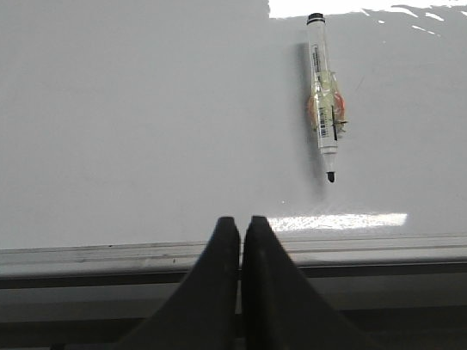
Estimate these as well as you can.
- Which direction and how far sideways to align the fingertips with the marker?
A) 6.7 cm to the right B) 6.7 cm to the left
- A
- Along the gripper's pointing direction, how far is the fingertip plane from the marker?
A) 21.9 cm B) 11.1 cm C) 15.6 cm
- A
